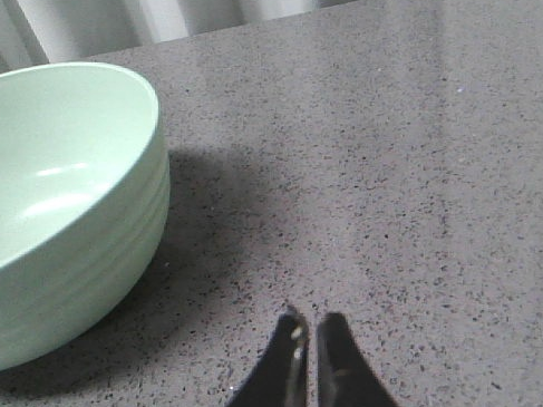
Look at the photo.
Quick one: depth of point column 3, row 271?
Estimated at 21.1 cm.
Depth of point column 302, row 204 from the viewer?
34.5 cm, roughly.
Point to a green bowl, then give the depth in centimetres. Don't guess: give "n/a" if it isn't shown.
column 47, row 205, 37.2 cm
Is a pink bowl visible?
no
